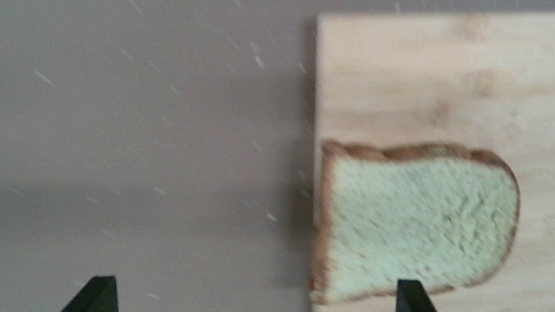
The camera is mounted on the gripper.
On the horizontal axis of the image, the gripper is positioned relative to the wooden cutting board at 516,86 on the left.
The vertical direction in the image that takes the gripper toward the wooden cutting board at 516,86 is up.
